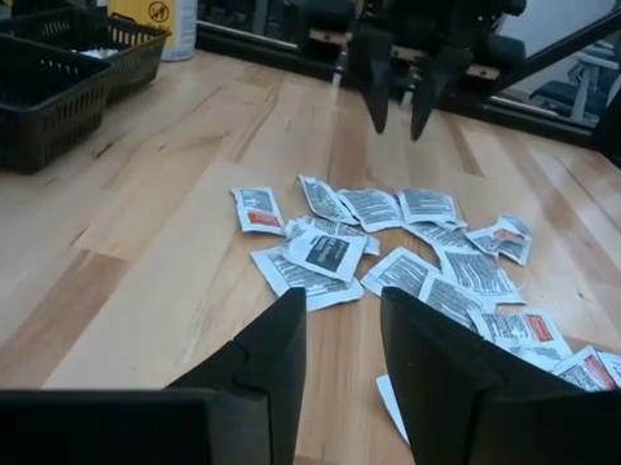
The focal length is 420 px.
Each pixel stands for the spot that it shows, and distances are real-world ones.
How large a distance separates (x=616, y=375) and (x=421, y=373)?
230mm

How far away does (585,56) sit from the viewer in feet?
7.467

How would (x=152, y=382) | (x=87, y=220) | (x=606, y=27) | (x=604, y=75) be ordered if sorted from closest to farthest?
(x=152, y=382)
(x=87, y=220)
(x=606, y=27)
(x=604, y=75)

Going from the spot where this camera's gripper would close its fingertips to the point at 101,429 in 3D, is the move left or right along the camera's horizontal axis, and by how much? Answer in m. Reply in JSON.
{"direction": "left", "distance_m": 0.027}

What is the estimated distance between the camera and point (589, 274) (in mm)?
333

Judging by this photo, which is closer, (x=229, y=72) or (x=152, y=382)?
(x=152, y=382)

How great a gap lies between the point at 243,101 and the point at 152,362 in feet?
1.184

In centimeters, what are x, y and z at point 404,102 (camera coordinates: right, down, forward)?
(13.4, -18.7, 60.3)

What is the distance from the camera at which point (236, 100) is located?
0.480 m

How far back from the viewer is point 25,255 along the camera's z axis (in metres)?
0.222

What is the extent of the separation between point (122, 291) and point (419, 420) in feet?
0.596

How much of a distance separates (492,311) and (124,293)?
0.709 ft

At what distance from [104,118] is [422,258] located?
0.986 ft

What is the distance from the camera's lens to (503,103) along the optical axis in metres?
0.647

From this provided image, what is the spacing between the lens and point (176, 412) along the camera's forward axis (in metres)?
0.035

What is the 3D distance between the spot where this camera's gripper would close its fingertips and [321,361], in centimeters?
10.8

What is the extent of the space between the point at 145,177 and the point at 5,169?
0.089 metres

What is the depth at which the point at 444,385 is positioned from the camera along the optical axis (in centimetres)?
6.9

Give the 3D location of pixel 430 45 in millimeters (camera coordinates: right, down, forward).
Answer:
(100, -157, 352)

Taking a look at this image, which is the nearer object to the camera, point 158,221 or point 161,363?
point 161,363

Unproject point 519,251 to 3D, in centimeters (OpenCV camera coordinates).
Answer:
(16.6, 1.5, 33.3)

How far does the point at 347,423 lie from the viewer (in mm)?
184

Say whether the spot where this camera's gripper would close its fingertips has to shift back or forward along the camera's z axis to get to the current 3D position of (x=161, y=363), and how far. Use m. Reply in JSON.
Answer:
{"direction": "forward", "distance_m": 0.078}

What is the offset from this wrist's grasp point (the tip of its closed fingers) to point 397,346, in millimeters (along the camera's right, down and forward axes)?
(10, 5, -18)

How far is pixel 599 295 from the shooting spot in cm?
31.2

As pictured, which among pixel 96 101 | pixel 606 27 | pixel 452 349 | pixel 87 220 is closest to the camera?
pixel 452 349

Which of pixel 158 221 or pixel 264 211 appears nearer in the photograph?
pixel 158 221
